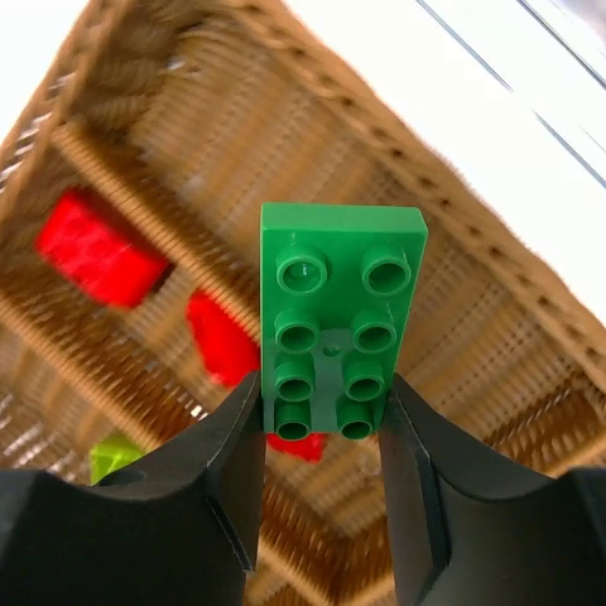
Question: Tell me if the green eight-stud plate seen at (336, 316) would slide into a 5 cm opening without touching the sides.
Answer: yes

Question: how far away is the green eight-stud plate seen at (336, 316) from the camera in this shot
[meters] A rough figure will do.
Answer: 0.11 m

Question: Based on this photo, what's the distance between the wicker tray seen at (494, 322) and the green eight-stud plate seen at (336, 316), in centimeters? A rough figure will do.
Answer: 16 cm

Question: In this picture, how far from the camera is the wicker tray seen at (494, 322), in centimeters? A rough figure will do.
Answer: 25 cm

